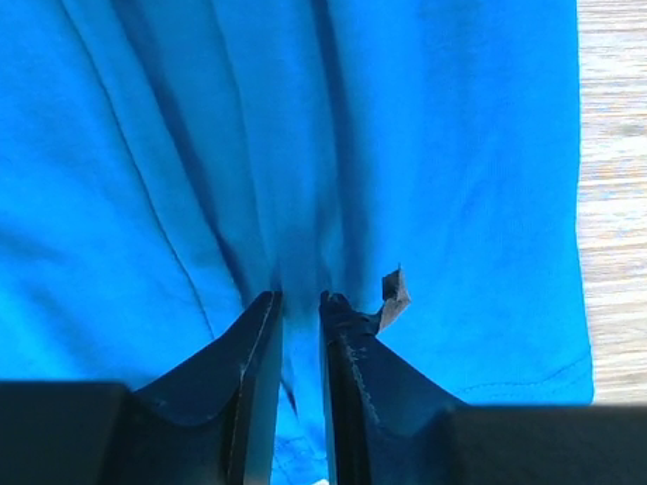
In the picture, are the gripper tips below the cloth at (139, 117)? Yes.
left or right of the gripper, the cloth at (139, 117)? Confirmed: left.
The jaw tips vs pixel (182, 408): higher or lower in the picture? The jaw tips are higher in the picture.
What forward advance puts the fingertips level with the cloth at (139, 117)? Looks like 15 mm.
